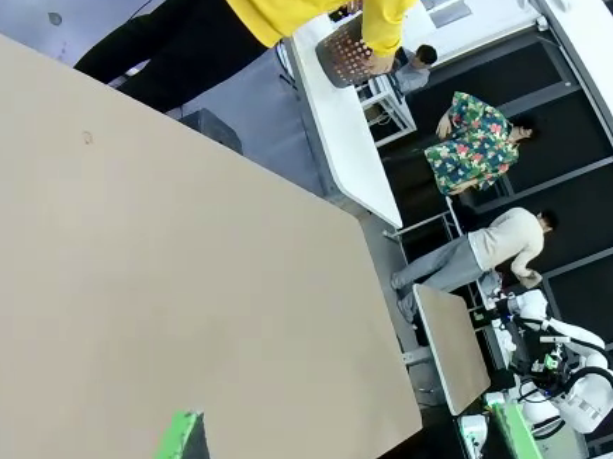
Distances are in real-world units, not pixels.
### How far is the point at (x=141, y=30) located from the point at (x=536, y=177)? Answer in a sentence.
It comes to 352 cm.

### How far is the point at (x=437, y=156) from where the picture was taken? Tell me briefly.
Around 339 cm.

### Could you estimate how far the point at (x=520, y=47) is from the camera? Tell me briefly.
Looks like 407 cm.

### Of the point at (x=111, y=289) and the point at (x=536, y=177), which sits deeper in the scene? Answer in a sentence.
The point at (x=536, y=177) is more distant.

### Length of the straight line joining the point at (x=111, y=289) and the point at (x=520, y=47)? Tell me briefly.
446 cm or so.

